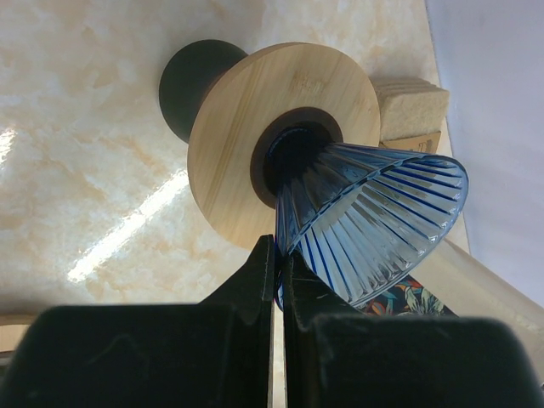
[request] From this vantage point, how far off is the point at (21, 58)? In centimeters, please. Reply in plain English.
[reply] The distance between the lens and the point at (21, 58) is 21.5 cm.
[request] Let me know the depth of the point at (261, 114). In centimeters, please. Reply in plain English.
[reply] Seen from the camera, the point at (261, 114) lies at a depth of 15.6 cm.
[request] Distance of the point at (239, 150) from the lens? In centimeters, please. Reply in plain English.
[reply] The range from the camera to the point at (239, 150) is 15.9 cm.
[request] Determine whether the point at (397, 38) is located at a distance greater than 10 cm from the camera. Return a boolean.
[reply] True
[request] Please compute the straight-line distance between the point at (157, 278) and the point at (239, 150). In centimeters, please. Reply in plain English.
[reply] Between the point at (157, 278) and the point at (239, 150), the distance is 24.2 cm.
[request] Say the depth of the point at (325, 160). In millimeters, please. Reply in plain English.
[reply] The point at (325, 160) lies at roughly 144 mm from the camera.
